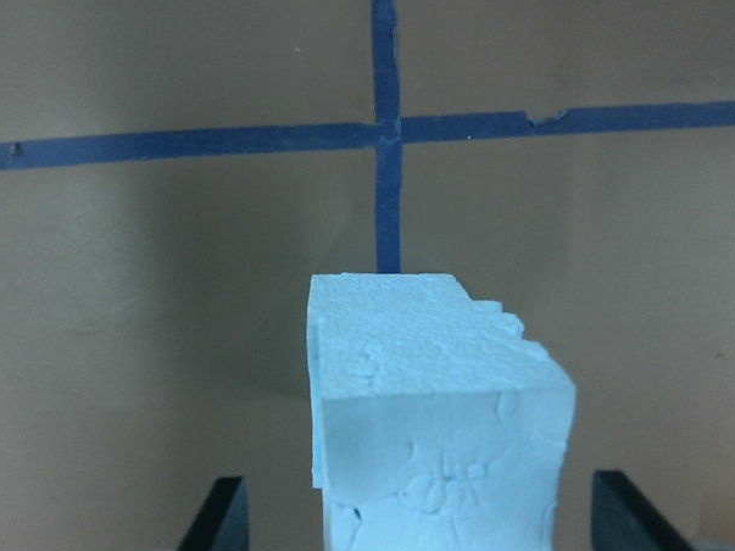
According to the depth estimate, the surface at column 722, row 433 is eleven inches from the camera.
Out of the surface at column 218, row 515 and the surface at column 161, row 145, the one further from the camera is the surface at column 161, row 145.
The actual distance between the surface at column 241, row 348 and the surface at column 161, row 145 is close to three inches.
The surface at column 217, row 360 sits ten inches from the camera.
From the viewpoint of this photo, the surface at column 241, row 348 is nine inches away.
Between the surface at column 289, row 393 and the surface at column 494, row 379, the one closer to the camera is the surface at column 494, row 379.
